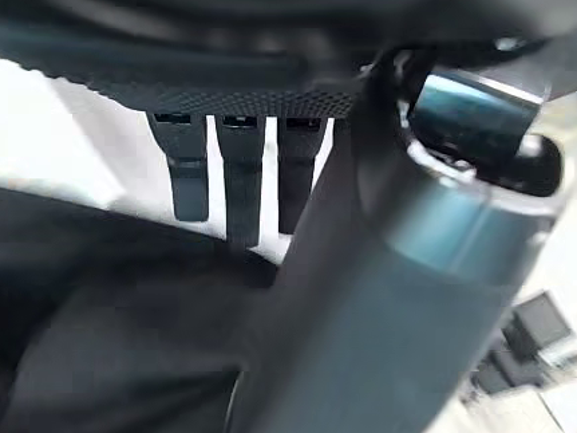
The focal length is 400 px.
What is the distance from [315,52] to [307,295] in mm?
44

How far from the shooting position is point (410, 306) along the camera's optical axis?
0.225 ft

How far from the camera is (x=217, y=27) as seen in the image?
0.185 ft

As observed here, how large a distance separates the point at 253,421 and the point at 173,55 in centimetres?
7.9

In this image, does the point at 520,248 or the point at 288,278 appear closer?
the point at 520,248

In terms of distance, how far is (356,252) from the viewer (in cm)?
6.8

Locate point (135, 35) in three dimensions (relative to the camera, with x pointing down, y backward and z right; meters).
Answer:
(-0.026, -0.058, -0.022)

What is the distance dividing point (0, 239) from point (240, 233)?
0.123 meters

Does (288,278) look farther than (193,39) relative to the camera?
Yes

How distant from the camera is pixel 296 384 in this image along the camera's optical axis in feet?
0.275

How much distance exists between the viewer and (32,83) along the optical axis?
25.2 centimetres

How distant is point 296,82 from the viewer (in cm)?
7.5

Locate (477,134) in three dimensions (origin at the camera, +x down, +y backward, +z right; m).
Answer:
(-0.014, -0.071, 0.033)

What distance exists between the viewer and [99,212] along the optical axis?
8.88 inches

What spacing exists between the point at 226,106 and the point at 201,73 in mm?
29

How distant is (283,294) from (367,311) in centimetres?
2.2

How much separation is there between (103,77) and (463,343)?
3.02 inches

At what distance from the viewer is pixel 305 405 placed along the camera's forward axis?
0.085 m

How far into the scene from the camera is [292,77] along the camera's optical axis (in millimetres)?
70

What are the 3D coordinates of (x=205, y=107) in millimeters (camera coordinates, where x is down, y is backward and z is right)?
(-27, -99, -21)
